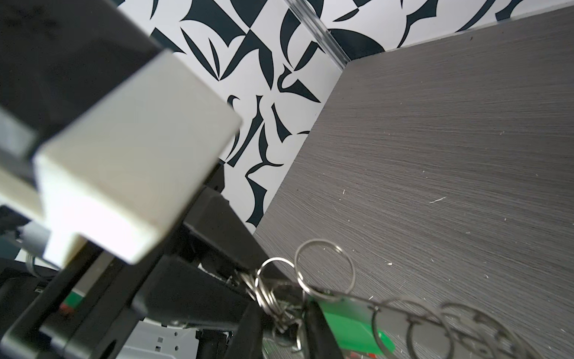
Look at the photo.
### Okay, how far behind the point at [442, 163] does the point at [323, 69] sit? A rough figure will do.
16 inches

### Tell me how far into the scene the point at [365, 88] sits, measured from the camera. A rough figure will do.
26 inches

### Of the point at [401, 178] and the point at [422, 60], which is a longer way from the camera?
the point at [422, 60]

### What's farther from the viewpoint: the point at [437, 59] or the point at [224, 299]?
the point at [437, 59]

